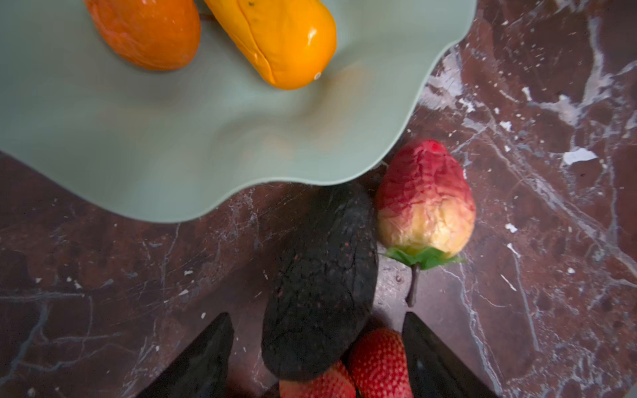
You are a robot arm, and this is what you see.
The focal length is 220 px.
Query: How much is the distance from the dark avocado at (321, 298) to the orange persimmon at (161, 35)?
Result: Approximately 0.134 m.
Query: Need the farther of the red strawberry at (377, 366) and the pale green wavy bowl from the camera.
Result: The red strawberry.
